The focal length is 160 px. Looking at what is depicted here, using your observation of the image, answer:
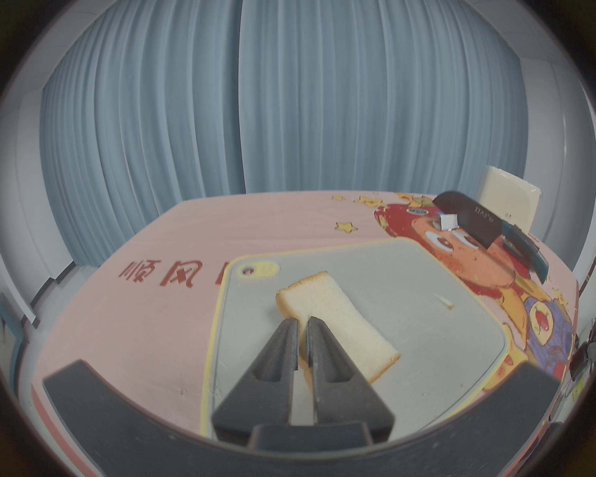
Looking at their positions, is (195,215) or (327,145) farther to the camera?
(327,145)

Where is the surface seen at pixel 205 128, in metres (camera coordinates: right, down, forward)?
(-0.499, -0.600, 0.701)

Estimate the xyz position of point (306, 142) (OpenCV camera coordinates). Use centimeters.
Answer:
(4.9, -53.2, 81.3)

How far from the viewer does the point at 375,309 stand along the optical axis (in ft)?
0.397

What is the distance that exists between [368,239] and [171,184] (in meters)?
1.155

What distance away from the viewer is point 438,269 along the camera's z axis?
0.507 ft

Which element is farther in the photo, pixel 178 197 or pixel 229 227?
pixel 178 197

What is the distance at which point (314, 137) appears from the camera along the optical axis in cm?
78.4

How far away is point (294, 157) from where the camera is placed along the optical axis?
0.857 m

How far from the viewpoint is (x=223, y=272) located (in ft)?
0.555

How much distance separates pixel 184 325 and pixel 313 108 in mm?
978

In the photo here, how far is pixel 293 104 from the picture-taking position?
0.709 meters

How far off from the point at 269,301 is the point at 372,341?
87mm

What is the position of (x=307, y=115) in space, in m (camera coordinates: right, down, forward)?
(0.052, -0.657, 0.736)

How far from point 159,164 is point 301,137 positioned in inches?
35.90

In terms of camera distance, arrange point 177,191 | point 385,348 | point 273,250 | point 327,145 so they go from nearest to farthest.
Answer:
point 385,348 < point 273,250 < point 327,145 < point 177,191

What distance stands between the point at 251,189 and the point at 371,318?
2.922ft

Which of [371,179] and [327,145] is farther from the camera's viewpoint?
[371,179]

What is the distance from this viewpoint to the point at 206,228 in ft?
0.879

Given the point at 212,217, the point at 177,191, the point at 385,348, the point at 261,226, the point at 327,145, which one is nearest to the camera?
the point at 385,348

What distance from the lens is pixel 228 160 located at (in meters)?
0.794

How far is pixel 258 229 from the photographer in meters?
0.256

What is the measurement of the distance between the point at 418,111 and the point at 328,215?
1059 millimetres
